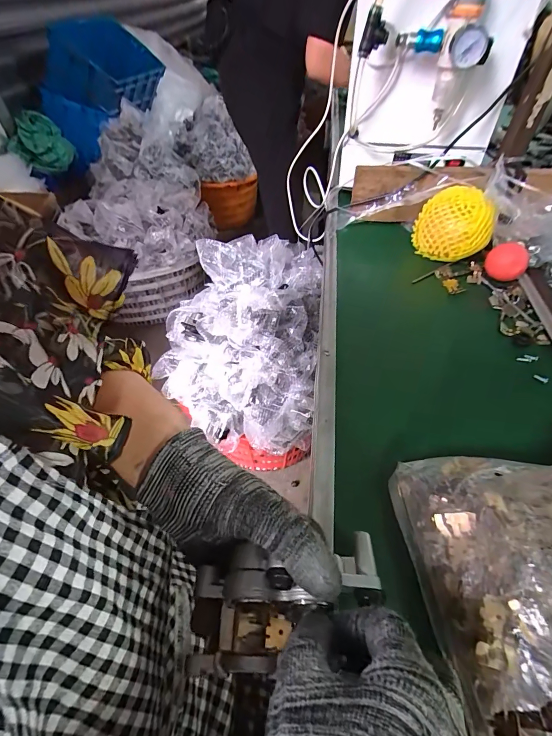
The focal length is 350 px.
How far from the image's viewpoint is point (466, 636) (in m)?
0.203

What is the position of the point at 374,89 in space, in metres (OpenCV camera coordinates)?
(0.157, -0.445, 0.551)

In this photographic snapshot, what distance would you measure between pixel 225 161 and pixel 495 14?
158.6 cm

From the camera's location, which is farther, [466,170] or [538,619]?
[466,170]

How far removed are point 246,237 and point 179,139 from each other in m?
1.474

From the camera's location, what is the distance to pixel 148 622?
19.2 cm

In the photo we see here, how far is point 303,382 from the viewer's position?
76.2 centimetres

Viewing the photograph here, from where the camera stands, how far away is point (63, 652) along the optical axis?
0.488 ft

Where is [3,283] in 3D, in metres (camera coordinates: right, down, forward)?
(-0.128, -0.039, 0.162)

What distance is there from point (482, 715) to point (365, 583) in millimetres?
86

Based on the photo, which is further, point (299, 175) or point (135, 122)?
point (135, 122)

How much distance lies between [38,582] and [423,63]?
0.695 meters

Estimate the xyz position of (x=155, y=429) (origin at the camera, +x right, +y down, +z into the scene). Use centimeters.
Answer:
(-7.8, 4.0, 22.3)

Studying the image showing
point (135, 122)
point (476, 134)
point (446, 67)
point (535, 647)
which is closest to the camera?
point (535, 647)

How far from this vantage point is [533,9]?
0.474 m

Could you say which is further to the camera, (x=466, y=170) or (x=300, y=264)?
(x=300, y=264)

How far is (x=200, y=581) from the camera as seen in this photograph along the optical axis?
0.691 feet

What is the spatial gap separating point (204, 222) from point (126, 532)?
4.297ft

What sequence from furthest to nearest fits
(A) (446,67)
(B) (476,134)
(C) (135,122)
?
(C) (135,122), (B) (476,134), (A) (446,67)

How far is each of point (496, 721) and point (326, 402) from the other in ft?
0.775

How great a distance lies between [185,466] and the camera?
0.643ft

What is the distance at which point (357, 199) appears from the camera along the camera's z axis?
1.872 ft

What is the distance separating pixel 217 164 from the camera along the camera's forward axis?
1828 millimetres
